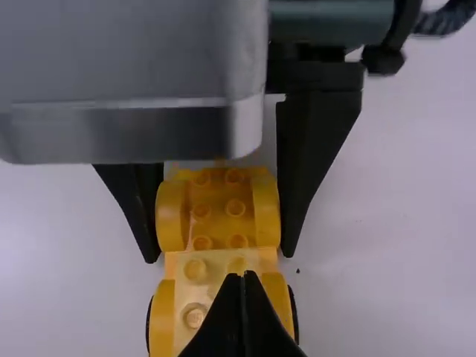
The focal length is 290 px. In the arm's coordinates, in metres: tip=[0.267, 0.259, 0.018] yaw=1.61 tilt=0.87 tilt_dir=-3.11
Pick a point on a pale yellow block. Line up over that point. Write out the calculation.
Pale yellow block: at (216, 276)
Where the gripper would land: (240, 297)
Offset right in the image: about -0.010 m
Offset up in the image: about 0.007 m
Image right, in the arm's axes = (cos(yaw), sin(yaw)) = (cos(1.61), sin(1.61)) = (-0.039, 0.999)
Image up, in the arm's axes = (-sin(yaw), cos(yaw)) = (-0.999, -0.039)
Move = offset right * image right + offset up * image up = -0.010 * (-0.039, 0.999) + 0.007 * (-0.999, -0.039) = (-0.007, -0.010) m
Goal = tip + move = (0.267, 0.259) + (-0.007, -0.010) = (0.260, 0.249) m
Distance to move = sqrt((-0.007)^2 + (-0.010)^2) = 0.012 m
Lined up to begin with (within 0.02 m)? 0.012 < 0.02, so yes
